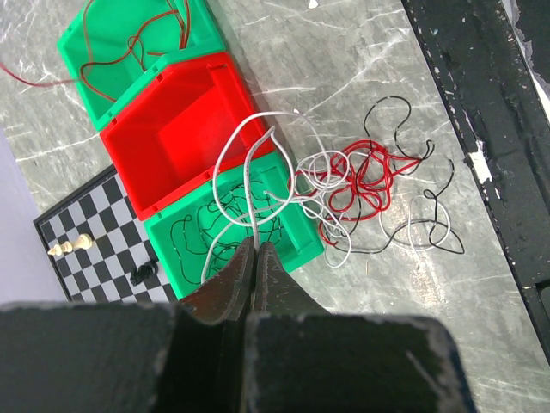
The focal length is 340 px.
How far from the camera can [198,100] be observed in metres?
0.421

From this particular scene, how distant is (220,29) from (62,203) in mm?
408

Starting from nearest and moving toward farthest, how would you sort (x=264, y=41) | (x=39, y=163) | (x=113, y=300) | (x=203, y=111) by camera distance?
1. (x=264, y=41)
2. (x=203, y=111)
3. (x=113, y=300)
4. (x=39, y=163)

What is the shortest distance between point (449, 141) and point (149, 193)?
1.109 ft

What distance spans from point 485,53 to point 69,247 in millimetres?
593

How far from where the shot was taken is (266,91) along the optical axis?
380 millimetres

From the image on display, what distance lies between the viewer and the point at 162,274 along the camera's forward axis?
0.495 m

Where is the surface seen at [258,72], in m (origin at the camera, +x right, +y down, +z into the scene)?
(-0.018, -0.153, 0.379)

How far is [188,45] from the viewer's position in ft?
1.217

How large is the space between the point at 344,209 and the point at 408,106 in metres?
0.121

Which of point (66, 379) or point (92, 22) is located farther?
point (92, 22)

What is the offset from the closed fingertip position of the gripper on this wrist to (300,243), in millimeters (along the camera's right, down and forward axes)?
(34, 18, 205)

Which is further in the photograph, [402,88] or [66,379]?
[402,88]

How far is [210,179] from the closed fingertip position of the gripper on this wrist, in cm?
21.0

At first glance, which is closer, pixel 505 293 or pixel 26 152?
pixel 505 293

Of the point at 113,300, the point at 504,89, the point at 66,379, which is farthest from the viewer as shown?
the point at 113,300

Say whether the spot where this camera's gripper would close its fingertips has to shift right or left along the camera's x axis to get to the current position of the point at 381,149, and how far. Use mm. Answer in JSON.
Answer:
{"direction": "right", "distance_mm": 113}

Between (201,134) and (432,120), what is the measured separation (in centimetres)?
26.9

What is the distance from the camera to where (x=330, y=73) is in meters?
0.344

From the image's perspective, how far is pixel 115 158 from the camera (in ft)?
1.323

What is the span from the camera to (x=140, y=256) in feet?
1.673

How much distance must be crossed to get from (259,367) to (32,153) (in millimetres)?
748

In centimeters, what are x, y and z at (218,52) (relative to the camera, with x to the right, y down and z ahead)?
(-5.9, -16.6, 35.7)

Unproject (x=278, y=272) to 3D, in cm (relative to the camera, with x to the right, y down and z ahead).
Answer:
(0.2, 2.0, 10.5)

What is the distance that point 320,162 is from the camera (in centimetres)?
37.0

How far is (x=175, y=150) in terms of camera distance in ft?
1.493

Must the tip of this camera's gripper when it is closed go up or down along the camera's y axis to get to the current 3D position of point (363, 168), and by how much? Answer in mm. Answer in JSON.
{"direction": "up", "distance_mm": 59}
